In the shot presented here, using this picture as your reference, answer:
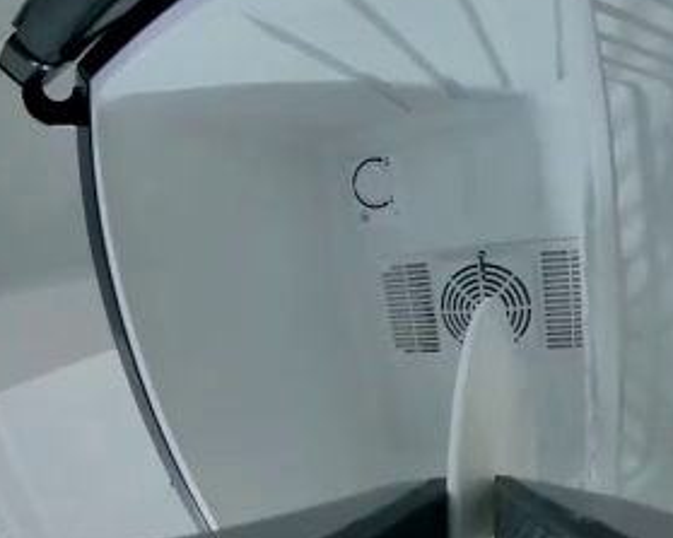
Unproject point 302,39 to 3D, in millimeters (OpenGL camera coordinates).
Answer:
(-22, 108, -168)

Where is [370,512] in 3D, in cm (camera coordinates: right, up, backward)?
(0.5, -5.7, -7.7)

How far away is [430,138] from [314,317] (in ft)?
0.584

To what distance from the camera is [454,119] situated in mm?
275

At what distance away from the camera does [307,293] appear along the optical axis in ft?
1.037

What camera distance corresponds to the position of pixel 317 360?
1.041 feet

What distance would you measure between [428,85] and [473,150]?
7.2 cm

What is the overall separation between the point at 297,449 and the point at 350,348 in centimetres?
11.0

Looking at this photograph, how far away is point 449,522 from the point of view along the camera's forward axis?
0.281ft

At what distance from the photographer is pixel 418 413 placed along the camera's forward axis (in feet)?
1.146

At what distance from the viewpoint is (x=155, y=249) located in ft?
0.716

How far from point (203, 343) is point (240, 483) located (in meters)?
0.098

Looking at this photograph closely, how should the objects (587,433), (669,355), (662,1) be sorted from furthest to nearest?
(587,433), (669,355), (662,1)

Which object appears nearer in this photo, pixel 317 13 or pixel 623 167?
pixel 317 13

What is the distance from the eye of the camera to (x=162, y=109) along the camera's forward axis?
21.2 centimetres

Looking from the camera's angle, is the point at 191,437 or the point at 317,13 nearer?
the point at 317,13

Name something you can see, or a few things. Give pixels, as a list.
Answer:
- plate (486, 394)

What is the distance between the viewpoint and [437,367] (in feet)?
1.074
